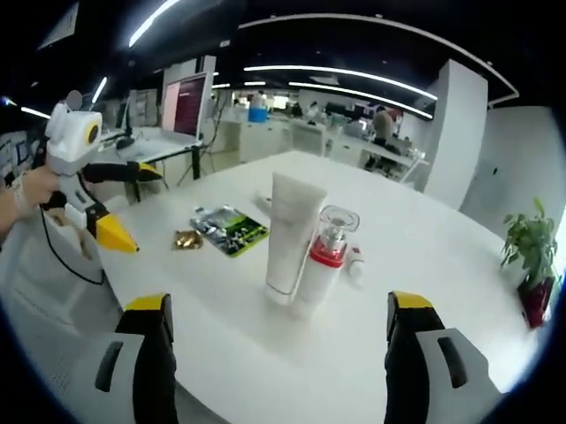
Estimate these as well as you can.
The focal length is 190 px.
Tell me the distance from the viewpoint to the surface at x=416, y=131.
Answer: About 384.4 cm from the camera.
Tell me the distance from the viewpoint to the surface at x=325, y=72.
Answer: About 414.3 cm from the camera.
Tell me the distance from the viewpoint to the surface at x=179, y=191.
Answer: About 53.0 cm from the camera.
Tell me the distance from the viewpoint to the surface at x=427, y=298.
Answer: About 26.8 cm from the camera.
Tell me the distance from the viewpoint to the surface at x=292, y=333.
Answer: About 21.9 cm from the camera.
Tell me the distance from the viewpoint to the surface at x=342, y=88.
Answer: About 422.6 cm from the camera.
